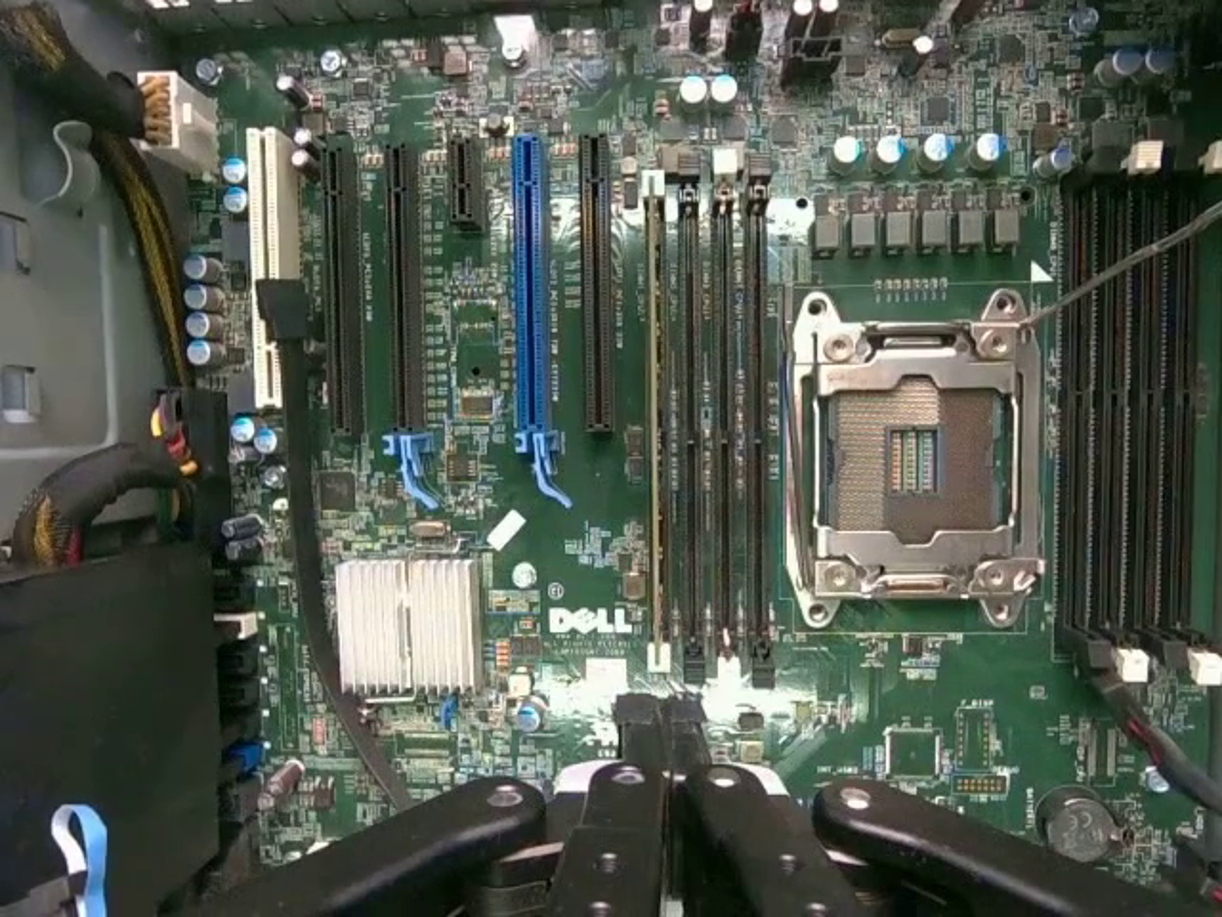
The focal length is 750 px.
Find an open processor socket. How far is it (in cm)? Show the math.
Position in the image: (915, 447)
Endpoints: (911, 324), (914, 599)
Span in the image = sqrt((914 - 911)^2 + (599 - 324)^2) = 275 px
Real span: about 8.3 cm
Depth = focal length * real span / span in the image = 750 * 8.3 / 275 = 22.6 cm
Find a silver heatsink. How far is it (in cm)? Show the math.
Position in the image: (411, 625)
Endpoints: (337, 628), (482, 622)
Span in the image = sqrt((482 - 337)^2 + (628 - 622)^2) = 145 px
Real span: about 4.6 cm
Depth = focal length * real span / span in the image = 750 * 4.6 / 145 = 23.8 cm
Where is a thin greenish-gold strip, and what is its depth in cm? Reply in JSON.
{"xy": [657, 421], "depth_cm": 23.4}
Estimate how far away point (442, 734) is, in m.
0.247
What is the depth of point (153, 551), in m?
0.204
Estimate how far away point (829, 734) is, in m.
0.237
